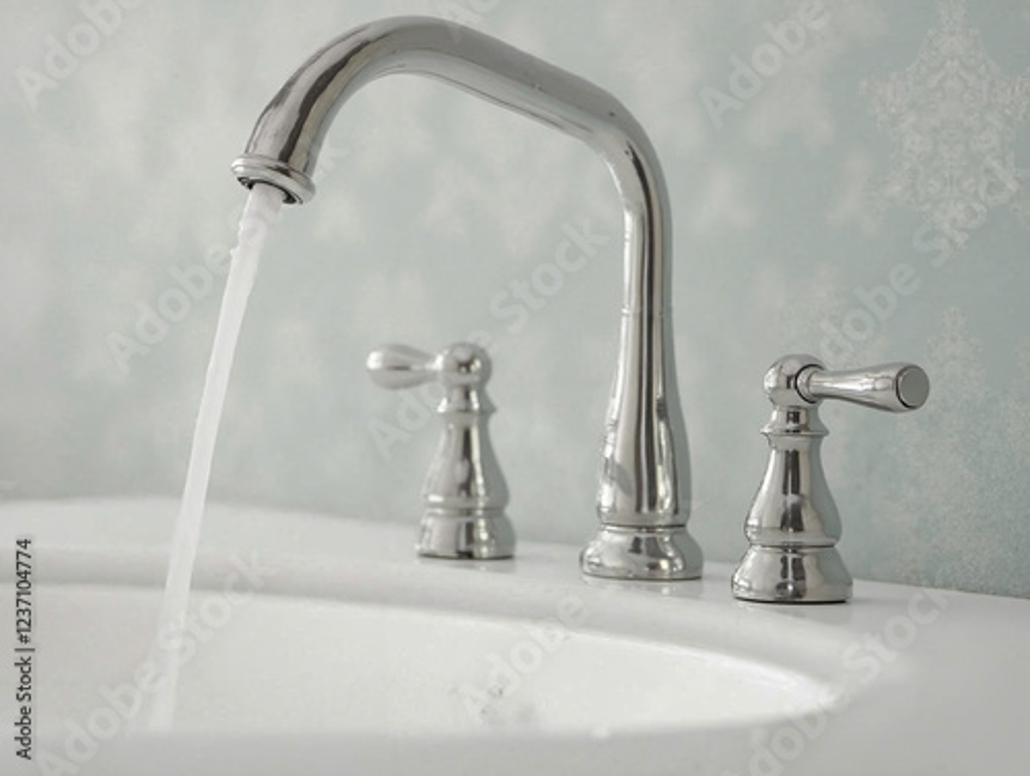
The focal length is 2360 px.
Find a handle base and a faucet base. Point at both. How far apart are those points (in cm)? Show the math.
Handle base: pixel (792, 575), depth ≈ 98.3 cm
Faucet base: pixel (643, 554), depth ≈ 103.9 cm
Gap across the image ≈ 5.9 cm
Depth gap = 103.9 - 98.3 = 5.6 cm
Distance = √(gap across the image² + depth gap²) = √(5.9² + 5.6²) = 8.1 cm
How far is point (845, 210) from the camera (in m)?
1.078
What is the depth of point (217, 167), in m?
1.369
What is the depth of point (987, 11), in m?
1.032
